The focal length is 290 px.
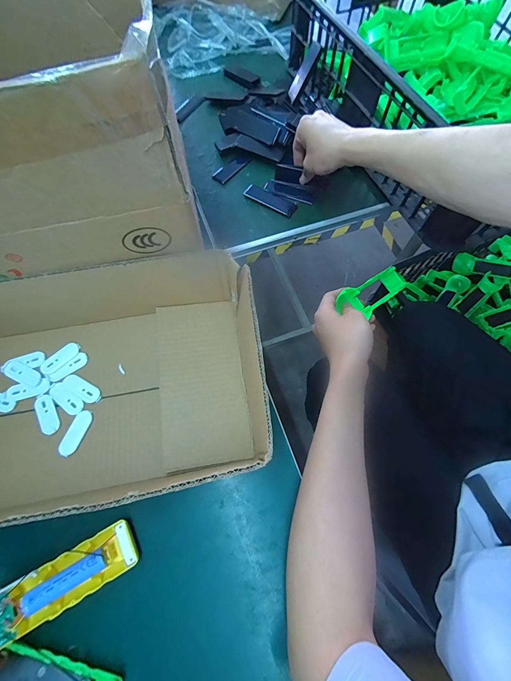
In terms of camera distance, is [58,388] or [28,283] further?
[58,388]

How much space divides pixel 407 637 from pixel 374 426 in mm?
814

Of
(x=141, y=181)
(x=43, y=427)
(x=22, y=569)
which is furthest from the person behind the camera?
(x=43, y=427)

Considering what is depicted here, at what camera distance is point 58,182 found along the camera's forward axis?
21.4cm

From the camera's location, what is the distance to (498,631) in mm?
225

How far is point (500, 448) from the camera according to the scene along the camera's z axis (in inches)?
17.40

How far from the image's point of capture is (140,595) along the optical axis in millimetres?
273

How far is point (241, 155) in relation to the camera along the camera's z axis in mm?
535

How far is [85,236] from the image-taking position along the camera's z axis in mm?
265

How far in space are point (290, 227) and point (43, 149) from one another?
14.09 inches

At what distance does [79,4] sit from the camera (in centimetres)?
28.0

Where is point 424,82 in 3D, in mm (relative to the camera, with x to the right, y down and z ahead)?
(339, -519, 575)

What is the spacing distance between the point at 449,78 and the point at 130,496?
838 millimetres

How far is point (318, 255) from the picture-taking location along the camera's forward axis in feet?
4.423

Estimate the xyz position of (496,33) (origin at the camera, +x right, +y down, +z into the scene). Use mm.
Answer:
(505, -645, 601)

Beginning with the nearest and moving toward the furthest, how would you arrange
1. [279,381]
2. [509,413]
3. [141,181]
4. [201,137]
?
[141,181] → [509,413] → [201,137] → [279,381]

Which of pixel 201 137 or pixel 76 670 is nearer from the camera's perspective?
pixel 76 670

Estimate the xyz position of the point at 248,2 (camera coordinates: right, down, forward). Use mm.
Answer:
(-17, -849, 719)

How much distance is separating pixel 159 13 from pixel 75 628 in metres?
1.208

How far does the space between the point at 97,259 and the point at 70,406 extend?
0.578 feet

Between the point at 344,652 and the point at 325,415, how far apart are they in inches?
6.76

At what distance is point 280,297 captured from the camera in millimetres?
1190

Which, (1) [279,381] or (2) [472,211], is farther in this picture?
(1) [279,381]
